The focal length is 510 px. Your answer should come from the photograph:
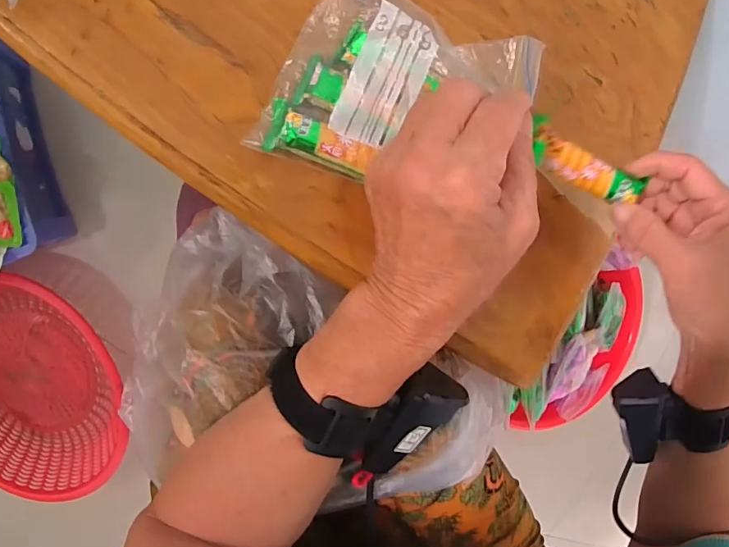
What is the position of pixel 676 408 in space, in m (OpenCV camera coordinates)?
(0.215, 0.105, 0.299)

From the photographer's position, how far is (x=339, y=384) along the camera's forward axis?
0.25 meters

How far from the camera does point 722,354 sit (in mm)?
262

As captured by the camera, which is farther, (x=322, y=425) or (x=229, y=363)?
(x=229, y=363)

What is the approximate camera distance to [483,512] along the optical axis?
0.37m

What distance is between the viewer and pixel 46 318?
27.62 inches

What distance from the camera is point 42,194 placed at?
0.61m

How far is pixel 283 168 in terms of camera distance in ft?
0.96

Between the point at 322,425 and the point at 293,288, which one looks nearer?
the point at 322,425

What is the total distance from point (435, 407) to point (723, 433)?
20.9 centimetres

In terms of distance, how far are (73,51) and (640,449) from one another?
18.53 inches

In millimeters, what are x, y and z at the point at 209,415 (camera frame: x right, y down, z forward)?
(-94, 89, 292)

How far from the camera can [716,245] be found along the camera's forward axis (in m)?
0.24

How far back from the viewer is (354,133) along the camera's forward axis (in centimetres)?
27.7

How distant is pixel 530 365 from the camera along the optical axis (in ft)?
1.19

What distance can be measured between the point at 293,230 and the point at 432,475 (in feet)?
0.63

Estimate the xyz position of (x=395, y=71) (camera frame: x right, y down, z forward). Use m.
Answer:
(0.017, -0.112, 0.266)

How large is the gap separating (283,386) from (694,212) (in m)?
0.27

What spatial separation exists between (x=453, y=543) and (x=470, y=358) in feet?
0.54

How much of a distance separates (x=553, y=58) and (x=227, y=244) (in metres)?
0.27
